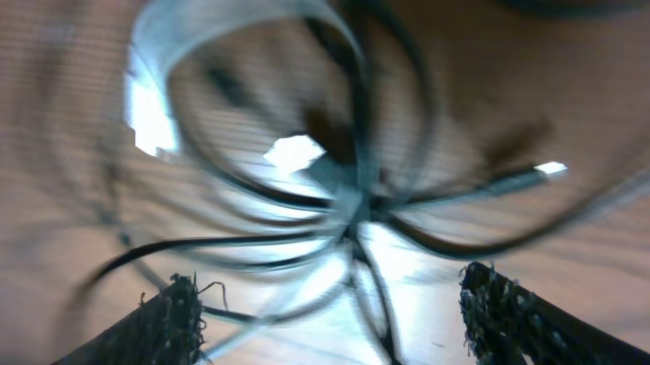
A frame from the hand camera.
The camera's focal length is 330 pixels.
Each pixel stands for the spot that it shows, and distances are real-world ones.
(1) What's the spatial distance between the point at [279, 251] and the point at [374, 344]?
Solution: Approximately 3.0 inches
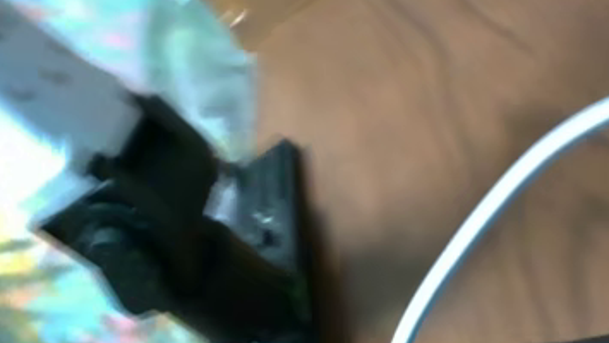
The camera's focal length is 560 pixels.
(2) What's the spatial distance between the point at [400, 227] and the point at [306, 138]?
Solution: Approximately 7.8 inches
